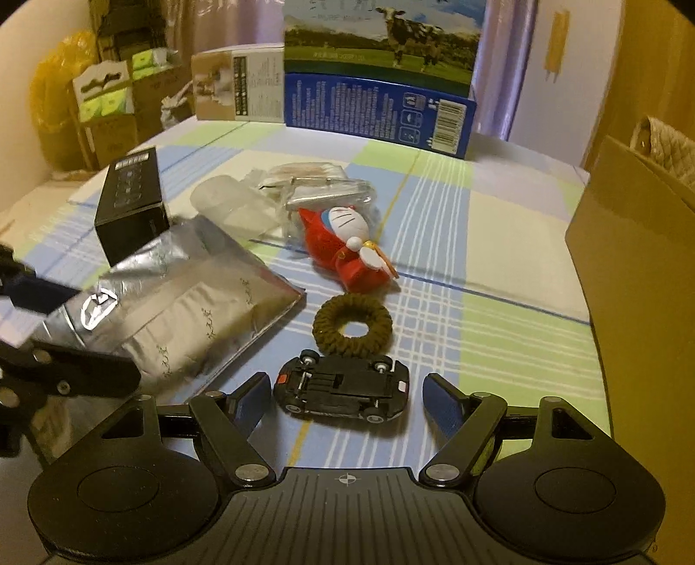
Can you tell how much farther the camera is from the surface at (469, 115) than from the surface at (381, 417)? Answer: ~21.7 cm
What's the camera depth reading for the surface at (94, 384)? Answer: ~8.6 cm
The surface at (562, 202) nearer to the lens than the surface at (112, 81)? Answer: yep
Is the surface at (579, 237) less than 10 cm from the camera? Answer: nope
What distance is the surface at (441, 333) from the camera at? Answer: ~20.1 cm
Estimate the true distance between the surface at (112, 81) and the surface at (441, 333). Answer: ~163.0 cm
